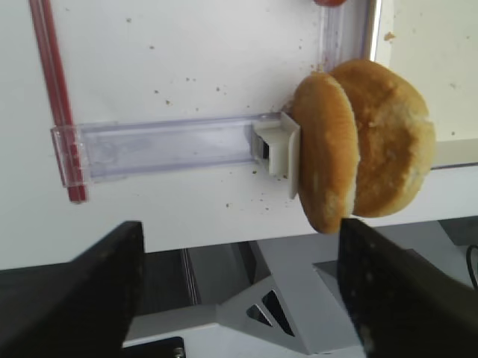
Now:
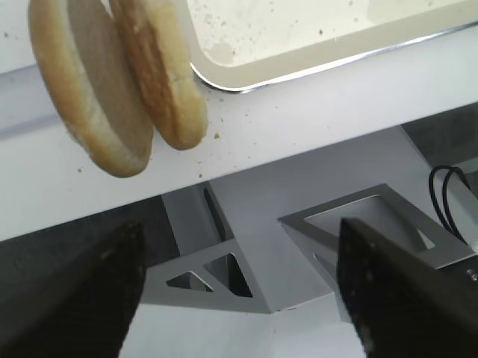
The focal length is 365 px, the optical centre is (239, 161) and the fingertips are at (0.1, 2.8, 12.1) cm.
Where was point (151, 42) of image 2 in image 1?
[394, 141]
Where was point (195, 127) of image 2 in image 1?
[400, 206]
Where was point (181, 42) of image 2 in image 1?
[431, 151]
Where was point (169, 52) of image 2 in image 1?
[420, 156]
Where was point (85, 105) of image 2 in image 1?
[350, 183]
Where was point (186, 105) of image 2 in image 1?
[409, 193]
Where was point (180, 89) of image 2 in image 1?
[413, 181]
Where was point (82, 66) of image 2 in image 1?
[359, 156]
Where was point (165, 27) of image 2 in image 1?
[425, 139]
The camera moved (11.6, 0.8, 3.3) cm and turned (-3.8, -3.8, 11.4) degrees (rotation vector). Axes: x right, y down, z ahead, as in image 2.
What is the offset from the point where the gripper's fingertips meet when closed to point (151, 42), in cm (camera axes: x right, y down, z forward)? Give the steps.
Same point in image 1: (394, 141)
Lens distortion: small
With the camera's turn undone = (394, 141) rotated by (3.8, 3.8, -11.4) degrees = (415, 82)
Shift in x = 415 − 151 = 264 px
Pixels from centre = 415 − 239 = 176 px
Depth = (focal length × move right − pixels from centre × move ahead) ÷ shift = (365 × 11.6 − 176 × 3.3) ÷ 264 = (4234 − 580.8) ÷ 264 = 3653.2 ÷ 264 = 13.8 cm
Right of the camera = (x − centre x) × depth ÷ focal length = (151 − 239) × 13.8 ÷ 365 = -3.3 cm
Down from the camera = (y − centre y) × depth ÷ focal length = (42 − 161) × 13.8 ÷ 365 = -4.5 cm
Offset = (right, down, depth) − fingertips = (-3.3, -4.5, 13.8) − (0.1, 2.8, 12.1) = (-3.4, -7.3, 1.7) cm
If I closed now, would that point be between the fingertips? no
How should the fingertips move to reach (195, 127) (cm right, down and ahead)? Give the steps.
Same point in image 1: (400, 206)
Lens distortion: small
With the camera's turn undone = (400, 206) rotated by (3.8, 3.8, -11.4) degrees = (433, 147)
Shift in x = 433 − 195 = 238 px
Pixels from centre = 433 − 239 = 194 px
Depth = (focal length × move right − pixels from centre × move ahead) ÷ shift = (365 × 11.6 − 194 × 3.3) ÷ 238 = (4234 − 640.2) ÷ 238 = 3593.8 ÷ 238 = 15.1 cm
Right of the camera = (x − centre x) × depth ÷ focal length = (195 − 239) × 15.1 ÷ 365 = -1.8 cm
Down from the camera = (y − centre y) × depth ÷ focal length = (127 − 161) × 15.1 ÷ 365 = -1.4 cm
Offset = (right, down, depth) − fingertips = (-1.8, -1.4, 15.1) − (0.1, 2.8, 12.1) = (-1.9, -4.2, 3.0) cm
If I closed now, would that point be between the fingertips? no
